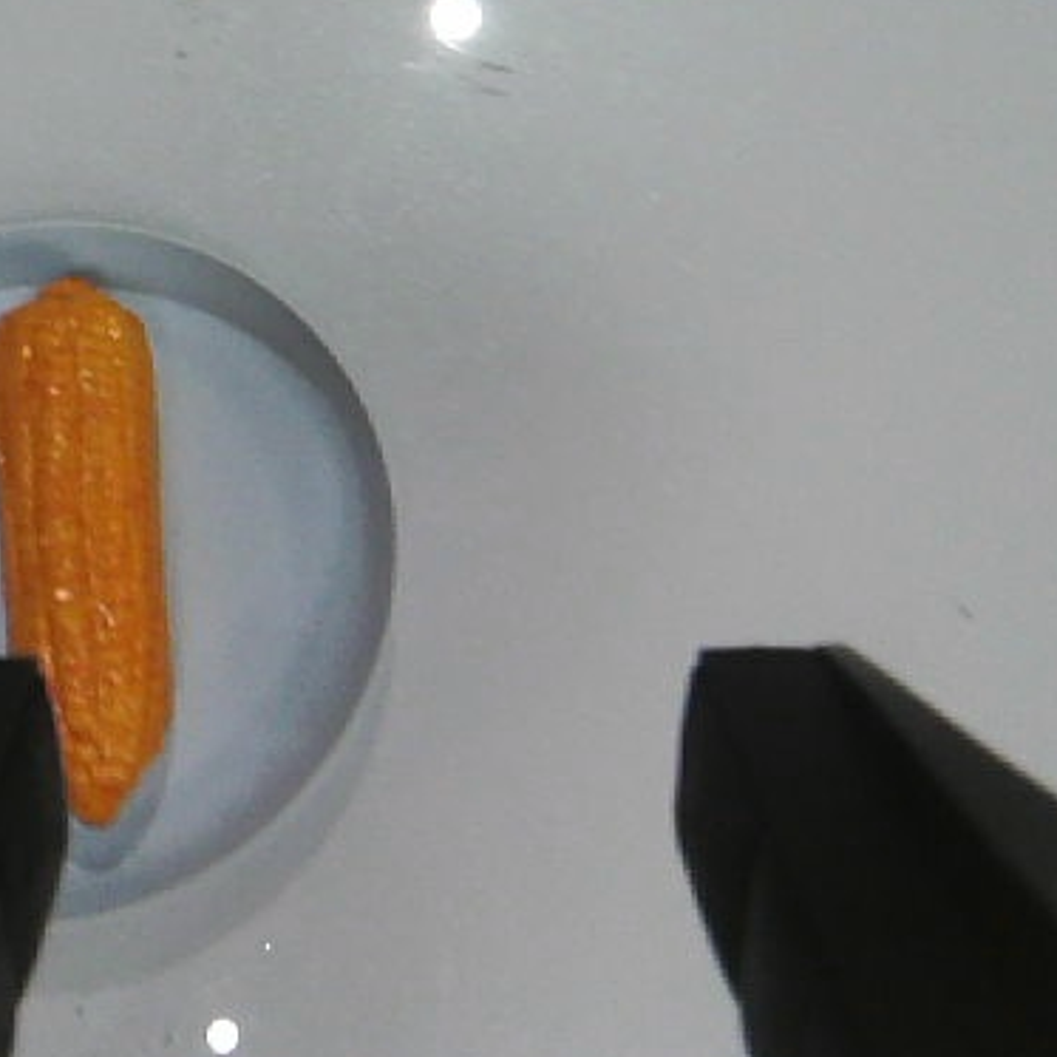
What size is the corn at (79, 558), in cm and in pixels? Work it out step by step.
Actual size ≈ 13.9 cm
Endpoints: (63, 279), (96, 824)
Size in pixels = √((96 − 63)² + (824 − 279)²) = 546 px
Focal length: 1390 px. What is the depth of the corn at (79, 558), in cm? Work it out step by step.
Depth = focal length × actual size / size in pixels = 1390 × 13.9 / 546 = 35.4 cm
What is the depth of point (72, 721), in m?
0.33
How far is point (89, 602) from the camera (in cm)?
33.6
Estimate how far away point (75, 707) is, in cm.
33.2
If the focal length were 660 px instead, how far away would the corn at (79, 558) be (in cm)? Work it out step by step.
Depth = focal length × actual size / size in pixels = 660 × 13.9 / 546 = 16.8 cm
